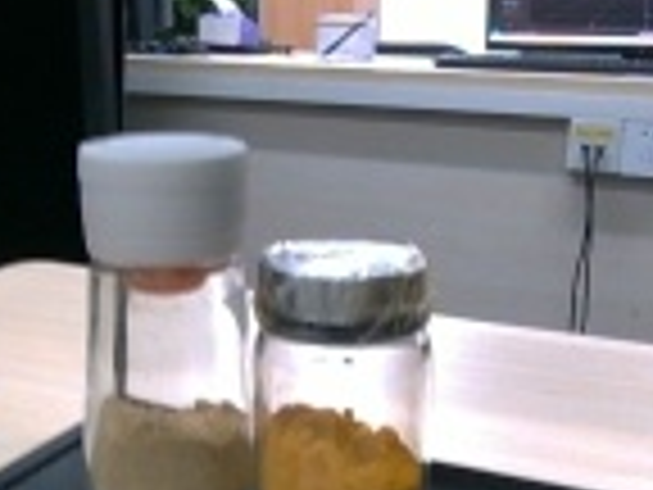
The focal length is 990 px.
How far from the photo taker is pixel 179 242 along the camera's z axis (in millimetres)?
302

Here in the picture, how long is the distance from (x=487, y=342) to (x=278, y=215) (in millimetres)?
1329

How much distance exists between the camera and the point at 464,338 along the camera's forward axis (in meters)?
0.666

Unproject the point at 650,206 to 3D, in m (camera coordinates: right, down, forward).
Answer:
(0.552, -0.063, 1.700)

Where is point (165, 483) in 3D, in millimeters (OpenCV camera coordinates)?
(-51, 76, 310)

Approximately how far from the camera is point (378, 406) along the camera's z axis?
0.890 ft

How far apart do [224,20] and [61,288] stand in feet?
5.307

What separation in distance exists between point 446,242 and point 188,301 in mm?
1562

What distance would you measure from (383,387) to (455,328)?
1.396ft

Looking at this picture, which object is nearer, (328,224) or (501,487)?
(501,487)

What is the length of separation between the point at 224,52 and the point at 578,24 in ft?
2.549

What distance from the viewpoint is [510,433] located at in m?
0.515

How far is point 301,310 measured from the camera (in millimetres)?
263

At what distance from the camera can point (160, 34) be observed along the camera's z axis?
8.222 feet

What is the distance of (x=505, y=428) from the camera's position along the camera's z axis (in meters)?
0.519

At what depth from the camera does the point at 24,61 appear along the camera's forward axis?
1.663m

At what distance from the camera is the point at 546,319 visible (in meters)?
1.807

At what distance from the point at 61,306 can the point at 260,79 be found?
1.274 metres

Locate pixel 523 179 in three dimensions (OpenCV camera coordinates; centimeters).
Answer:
(34.9, -11.4, 177.0)
